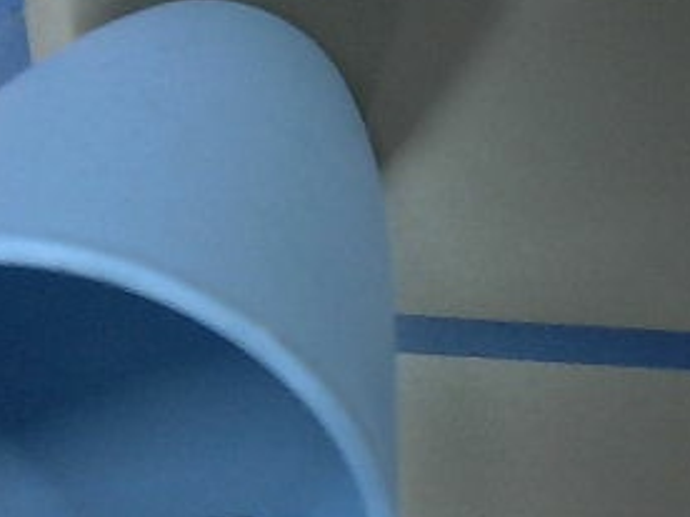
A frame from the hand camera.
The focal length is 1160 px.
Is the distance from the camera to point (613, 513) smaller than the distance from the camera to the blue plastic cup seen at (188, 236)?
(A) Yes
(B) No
(B) No
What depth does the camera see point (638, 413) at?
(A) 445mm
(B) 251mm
(B) 251mm
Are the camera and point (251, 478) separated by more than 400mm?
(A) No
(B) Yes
(A) No
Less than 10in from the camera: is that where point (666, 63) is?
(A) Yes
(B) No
(A) Yes
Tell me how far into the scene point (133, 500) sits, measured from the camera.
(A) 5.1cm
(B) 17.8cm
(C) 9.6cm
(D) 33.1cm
(B) 17.8cm
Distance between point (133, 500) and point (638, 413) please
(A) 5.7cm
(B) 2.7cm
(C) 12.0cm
(C) 12.0cm
